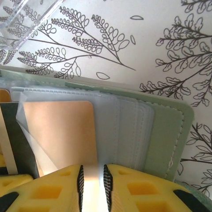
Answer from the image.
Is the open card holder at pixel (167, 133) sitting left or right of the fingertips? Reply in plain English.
From what I can see, right.
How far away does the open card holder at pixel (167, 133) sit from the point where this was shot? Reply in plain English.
I'd estimate 7.4 centimetres.
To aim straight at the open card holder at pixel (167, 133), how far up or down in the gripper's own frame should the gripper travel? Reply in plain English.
Nudge it 3.0 centimetres up.
